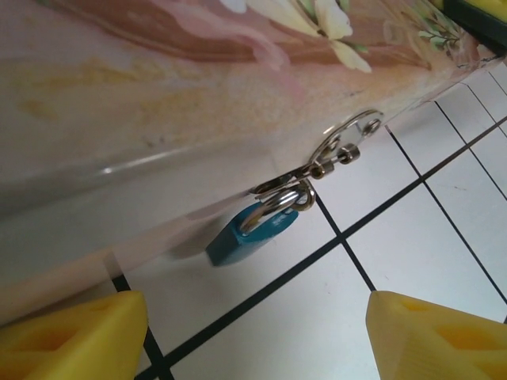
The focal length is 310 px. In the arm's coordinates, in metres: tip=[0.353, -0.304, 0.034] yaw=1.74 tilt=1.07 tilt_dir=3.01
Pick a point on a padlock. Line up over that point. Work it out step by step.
Padlock: at (254, 233)
Going straight down, the gripper lands at: (223, 317)
Offset right in the image ≈ -0.006 m, ignoring height (the point only appears right of the landing spot because of the viewpoint)
Offset up in the image ≈ 0.018 m
Image right, in the arm's axes = (cos(yaw), sin(yaw)) = (cos(1.74), sin(1.74)) = (-0.168, 0.986)
Image up, in the arm's axes = (-sin(yaw), cos(yaw)) = (-0.986, -0.168)
Move = offset right × image right + offset up × image up = -0.006 × (-0.168, 0.986) + 0.018 × (-0.986, -0.168) = (-0.017, -0.009) m
Goal = tip + move = (0.353, -0.304) + (-0.017, -0.009) = (0.336, -0.313) m
Distance to move = √((-0.017)² + (-0.009)²) = 0.019 m
Lined up before the move (within 0.02 m)? 0.019 < 0.02, so yes
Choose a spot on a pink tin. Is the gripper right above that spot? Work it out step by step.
Pink tin: at (158, 95)
Going straight down, the gripper lands at: (223, 317)
Offset right in the image ≈ -0.045 m
Offset up in the image ≈ 0.010 m
Image right, in the arm's axes = (cos(yaw), sin(yaw)) = (cos(1.74), sin(1.74)) = (-0.168, 0.986)
Image up, in the arm's axes = (-sin(yaw), cos(yaw)) = (-0.986, -0.168)
Move = offset right × image right + offset up × image up = -0.045 × (-0.168, 0.986) + 0.010 × (-0.986, -0.168) = (-0.002, -0.046) m
Goal = tip + move = (0.353, -0.304) + (-0.002, -0.046) = (0.351, -0.350) m
Distance to move = √((-0.002)² + (-0.046)²) = 0.046 m
Lined up (within 0.02 m)? 0.046 ≥ 0.02, so no
